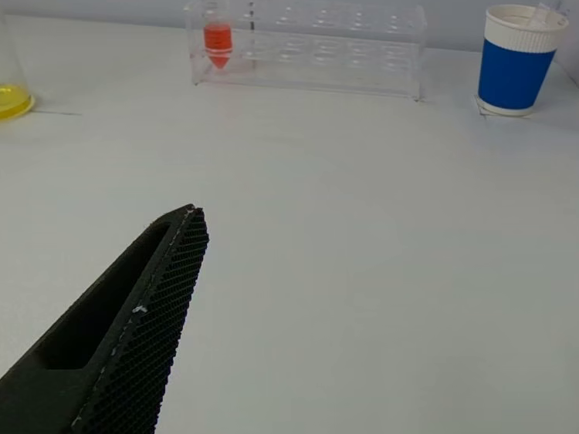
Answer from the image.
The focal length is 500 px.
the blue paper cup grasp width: 6.3 cm
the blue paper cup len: 11.0 cm
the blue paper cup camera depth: 45.9 cm
